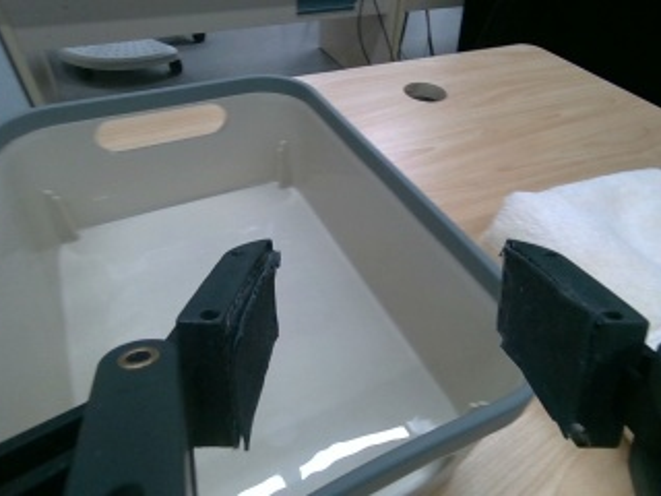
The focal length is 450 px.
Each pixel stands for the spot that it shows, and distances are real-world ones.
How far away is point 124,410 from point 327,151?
0.252 m

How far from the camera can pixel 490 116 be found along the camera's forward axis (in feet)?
1.550

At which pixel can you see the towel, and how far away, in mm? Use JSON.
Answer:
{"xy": [647, 238], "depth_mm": 270}

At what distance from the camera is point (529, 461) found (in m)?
0.218

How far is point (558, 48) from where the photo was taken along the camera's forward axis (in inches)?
47.98

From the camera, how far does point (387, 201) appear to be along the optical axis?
0.243m

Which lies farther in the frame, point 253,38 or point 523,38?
point 253,38

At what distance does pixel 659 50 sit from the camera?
3.279 ft

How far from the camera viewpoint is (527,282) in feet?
0.292

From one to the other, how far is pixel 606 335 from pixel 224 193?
1.025 feet

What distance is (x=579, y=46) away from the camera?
1166 mm

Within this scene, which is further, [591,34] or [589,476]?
[591,34]

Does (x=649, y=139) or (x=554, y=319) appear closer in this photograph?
(x=554, y=319)

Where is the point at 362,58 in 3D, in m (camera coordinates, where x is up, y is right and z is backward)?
(0.771, 0.131, -1.821)

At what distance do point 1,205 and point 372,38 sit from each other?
1.693 meters

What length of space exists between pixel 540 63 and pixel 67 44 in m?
1.202

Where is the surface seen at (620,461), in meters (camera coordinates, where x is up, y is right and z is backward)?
(-0.107, 0.146, -0.220)

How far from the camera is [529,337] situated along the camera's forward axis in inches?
3.48
